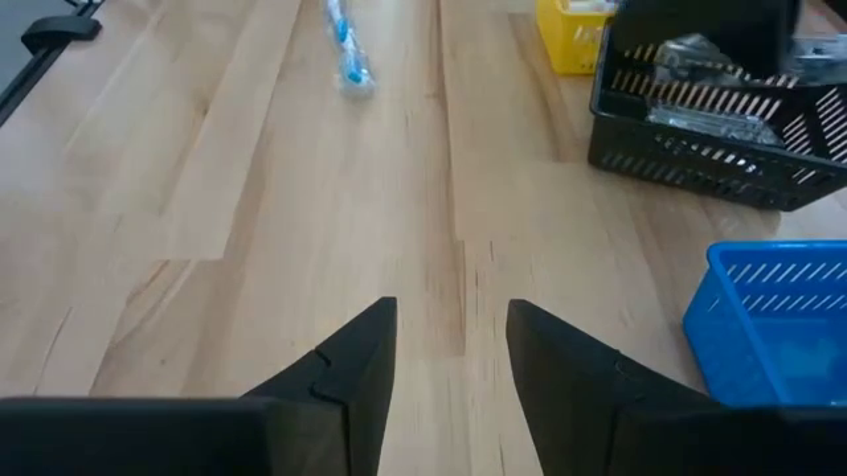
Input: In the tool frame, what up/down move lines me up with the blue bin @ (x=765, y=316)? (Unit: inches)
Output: Move the gripper 2.4 inches down.
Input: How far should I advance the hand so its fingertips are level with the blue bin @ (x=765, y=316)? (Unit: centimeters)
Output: 10.3 centimeters more.
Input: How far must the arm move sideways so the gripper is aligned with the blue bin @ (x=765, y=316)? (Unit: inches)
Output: About 6.9 inches to the right, I think.
